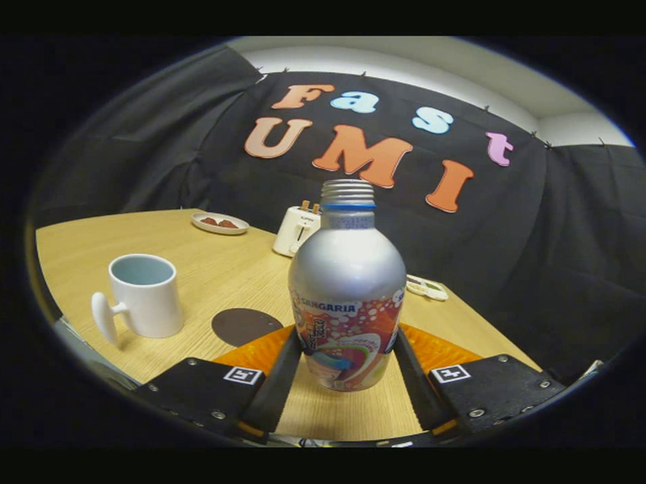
**Question:** What's the spatial distance between the white toaster at pixel (x=296, y=230) and the table at pixel (x=221, y=269) in cm?
**Answer:** 31.0

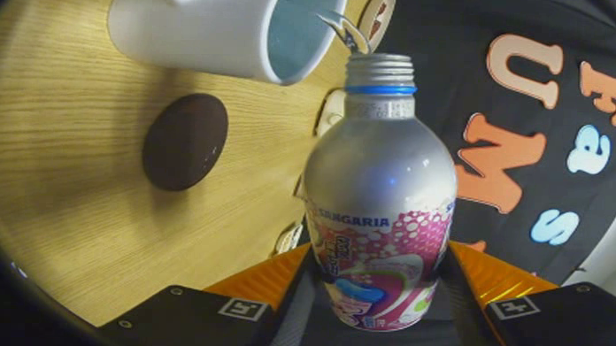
**Question:** What's the spatial distance between the held bottle at pixel (x=379, y=203) and pixel (x=322, y=224) in cm?
**Answer:** 2.7

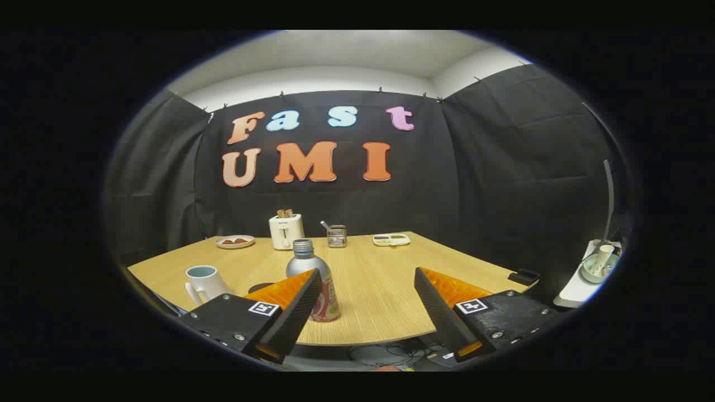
**Question:** What's the spatial distance between the wooden table at pixel (x=380, y=296) and pixel (x=258, y=253) in cm?
**Answer:** 57.1

